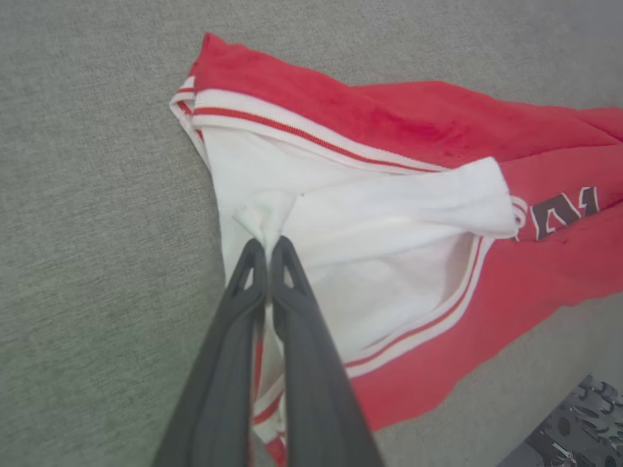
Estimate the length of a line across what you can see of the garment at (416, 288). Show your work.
Actual size ≈ 20.1 cm
Edges: (395, 422), (450, 85)
Size in the image = sqrt((450 - 395)^2 + (422 - 85)^2) = 341 px
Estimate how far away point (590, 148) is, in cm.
23.6
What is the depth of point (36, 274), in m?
0.128
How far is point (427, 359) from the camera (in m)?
0.155
